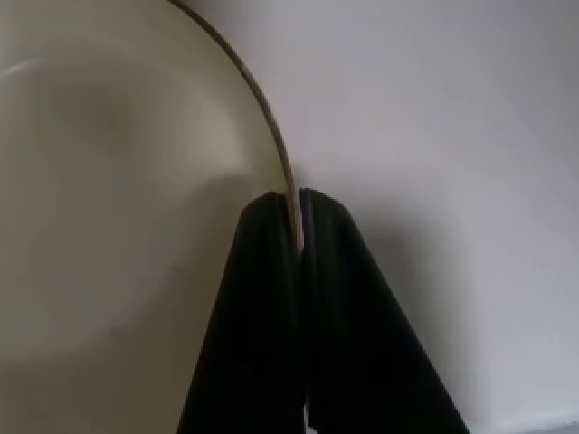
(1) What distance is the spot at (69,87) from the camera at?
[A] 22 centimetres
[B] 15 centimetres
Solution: B
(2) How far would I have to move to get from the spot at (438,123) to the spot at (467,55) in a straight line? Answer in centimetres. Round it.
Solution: 2 centimetres.
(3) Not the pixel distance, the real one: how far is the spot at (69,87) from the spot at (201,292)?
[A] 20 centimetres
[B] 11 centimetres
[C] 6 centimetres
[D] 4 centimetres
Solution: C
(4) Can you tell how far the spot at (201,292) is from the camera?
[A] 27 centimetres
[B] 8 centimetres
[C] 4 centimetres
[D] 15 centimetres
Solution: D
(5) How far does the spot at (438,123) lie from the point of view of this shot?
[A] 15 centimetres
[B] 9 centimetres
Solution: A
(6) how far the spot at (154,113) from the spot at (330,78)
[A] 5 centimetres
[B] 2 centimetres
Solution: A
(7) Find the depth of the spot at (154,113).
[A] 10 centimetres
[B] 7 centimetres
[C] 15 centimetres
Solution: C
